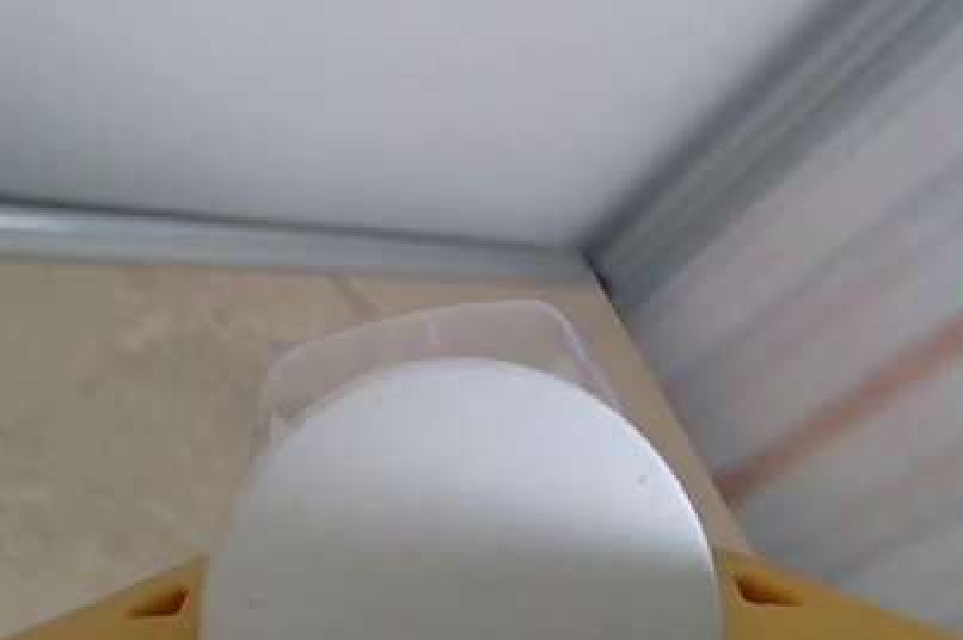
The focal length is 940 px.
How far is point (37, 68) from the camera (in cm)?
60.1
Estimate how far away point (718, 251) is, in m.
0.96
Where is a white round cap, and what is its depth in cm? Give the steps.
Location: (462, 634)
Edge pixels: (204, 599), (718, 599)
Span in the image = 718 - 204 = 514 px
Physical span ≈ 3.8 cm
Depth = focal length · physical span / span in the image = 940 · 3.8 / 514 = 6.9 cm
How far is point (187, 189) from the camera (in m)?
0.75
